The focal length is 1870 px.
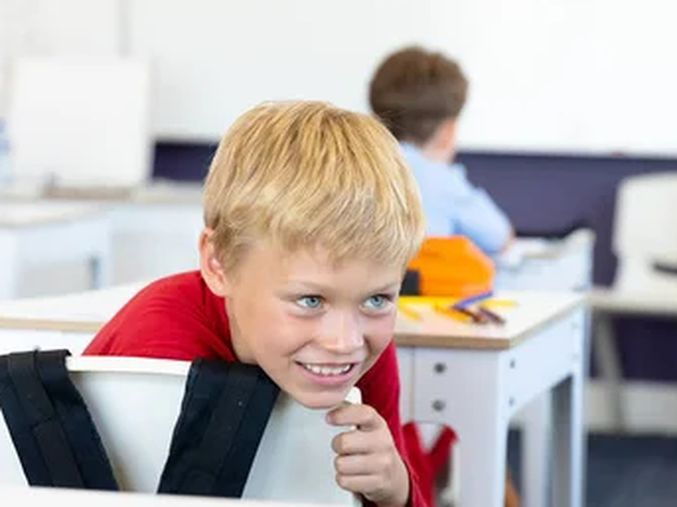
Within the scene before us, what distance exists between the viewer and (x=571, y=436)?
290 cm

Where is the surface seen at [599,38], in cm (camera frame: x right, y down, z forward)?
(84, -70, 602)

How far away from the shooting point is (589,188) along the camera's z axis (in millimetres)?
6261

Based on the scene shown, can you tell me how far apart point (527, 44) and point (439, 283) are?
3.35 meters

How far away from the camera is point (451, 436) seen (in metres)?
3.30

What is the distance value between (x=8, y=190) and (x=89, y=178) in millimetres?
469

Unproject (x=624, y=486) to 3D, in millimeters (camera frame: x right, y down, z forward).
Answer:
(806, 657, 5232)

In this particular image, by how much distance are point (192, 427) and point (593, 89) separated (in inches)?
183

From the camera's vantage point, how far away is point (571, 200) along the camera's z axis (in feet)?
20.6

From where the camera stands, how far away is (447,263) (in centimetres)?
285

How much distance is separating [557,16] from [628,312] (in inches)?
38.9

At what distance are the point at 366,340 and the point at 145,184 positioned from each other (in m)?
4.17

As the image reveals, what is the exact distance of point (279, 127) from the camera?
1687mm

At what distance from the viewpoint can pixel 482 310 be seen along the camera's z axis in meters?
2.56

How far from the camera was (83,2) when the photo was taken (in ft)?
21.0

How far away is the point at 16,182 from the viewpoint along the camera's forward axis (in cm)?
572

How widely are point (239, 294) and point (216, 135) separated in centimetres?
469

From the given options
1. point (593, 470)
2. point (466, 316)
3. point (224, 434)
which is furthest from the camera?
point (593, 470)

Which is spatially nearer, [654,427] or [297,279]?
[297,279]

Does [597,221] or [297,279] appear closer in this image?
[297,279]

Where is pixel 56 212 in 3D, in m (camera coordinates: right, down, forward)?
(-0.68, -0.10, 4.54)

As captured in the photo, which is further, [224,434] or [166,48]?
[166,48]

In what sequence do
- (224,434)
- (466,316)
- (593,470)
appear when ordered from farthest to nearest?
(593,470) → (466,316) → (224,434)
